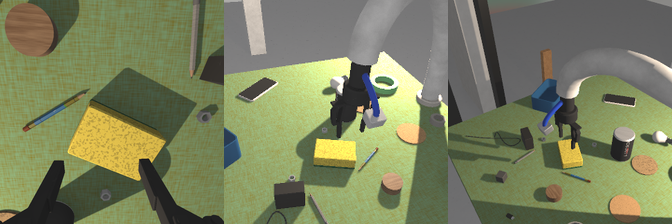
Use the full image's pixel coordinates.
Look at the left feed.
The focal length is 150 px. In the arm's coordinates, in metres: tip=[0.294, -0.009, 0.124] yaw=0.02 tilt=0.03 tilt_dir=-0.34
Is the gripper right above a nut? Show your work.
Nut: at (105, 196)
Where the gripper would land: (99, 126)
Offset right in the picture ≈ 0.009 m
Offset up in the picture ≈ -0.146 m
Picture right, in the arm's axes = (cos(yaw), sin(yaw)) = (cos(0.02), sin(0.02)) = (1.000, 0.020)
Picture up, in the arm's axes = (-sin(yaw), cos(yaw)) = (-0.020, 1.000)
Move = offset right * picture right + offset up * picture up = 0.009 * (1.000, 0.020) + (-0.146) * (-0.020, 1.000) = (0.012, -0.146) m
Goal = tip + move = (0.294, -0.009) + (0.012, -0.146) = (0.306, -0.155) m
Length of the move = sqrt(0.012^2 + (-0.146)^2) = 0.146 m
Lined up (within 0.02 m)? 0.146 >= 0.02, so no
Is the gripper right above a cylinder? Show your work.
Cylinder: at (31, 30)
Where the gripper would land: (99, 126)
Offset right in the picture ≈ -0.072 m
Offset up in the picture ≈ 0.110 m
Picture right, in the arm's axes = (cos(yaw), sin(yaw)) = (cos(0.02), sin(0.02)) = (1.000, 0.020)
Picture up, in the arm's axes = (-sin(yaw), cos(yaw)) = (-0.020, 1.000)
Move = offset right * picture right + offset up * picture up = -0.072 * (1.000, 0.020) + 0.110 * (-0.020, 1.000) = (-0.074, 0.109) m
Goal = tip + move = (0.294, -0.009) + (-0.074, 0.109) = (0.220, 0.100) m
Length of the move = sqrt((-0.074)^2 + 0.109^2) = 0.132 m
Lined up (within 0.02 m)? 0.132 >= 0.02, so no
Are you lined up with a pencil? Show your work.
Pencil: at (52, 112)
Where the gripper would land: (99, 126)
Offset right in the picture ≈ -0.063 m
Offset up in the picture ≈ 0.010 m
Picture right, in the arm's axes = (cos(yaw), sin(yaw)) = (cos(0.02), sin(0.02)) = (1.000, 0.020)
Picture up, in the arm's axes = (-sin(yaw), cos(yaw)) = (-0.020, 1.000)
Move = offset right * picture right + offset up * picture up = -0.063 * (1.000, 0.020) + 0.010 * (-0.020, 1.000) = (-0.063, 0.009) m
Goal = tip + move = (0.294, -0.009) + (-0.063, 0.009) = (0.231, 0.000) m
Length of the move = sqrt((-0.063)^2 + 0.009^2) = 0.064 m
Lined up (within 0.02 m)? 0.064 >= 0.02, so no
